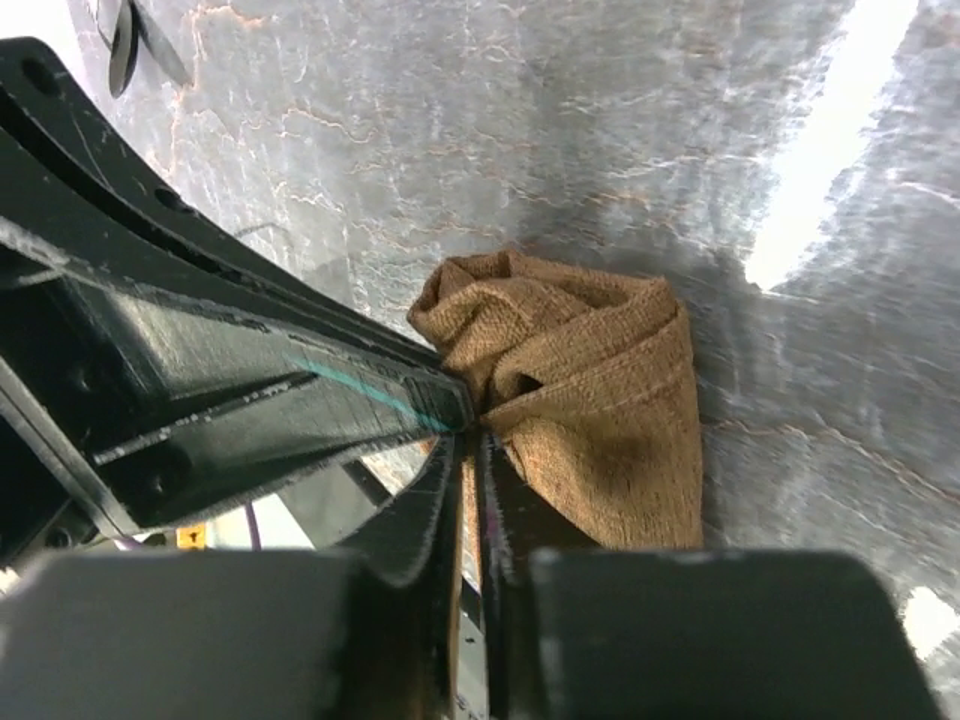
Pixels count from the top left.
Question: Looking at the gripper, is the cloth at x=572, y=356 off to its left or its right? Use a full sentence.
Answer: Aligning the TCP with the cloth requires a shift to the right.

